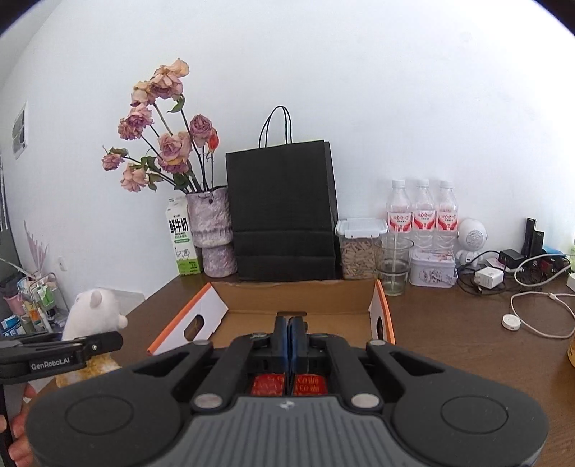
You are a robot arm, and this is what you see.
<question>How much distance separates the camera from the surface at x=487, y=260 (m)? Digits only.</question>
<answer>0.575</answer>
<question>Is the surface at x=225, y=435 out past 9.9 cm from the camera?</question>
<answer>no</answer>
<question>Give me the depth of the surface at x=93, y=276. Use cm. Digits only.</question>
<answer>112.5</answer>
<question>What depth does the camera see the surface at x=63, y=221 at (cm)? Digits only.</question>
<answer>106.9</answer>
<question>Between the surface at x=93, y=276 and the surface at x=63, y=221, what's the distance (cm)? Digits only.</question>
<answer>37.5</answer>
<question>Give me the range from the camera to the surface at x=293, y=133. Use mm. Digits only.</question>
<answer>635</answer>
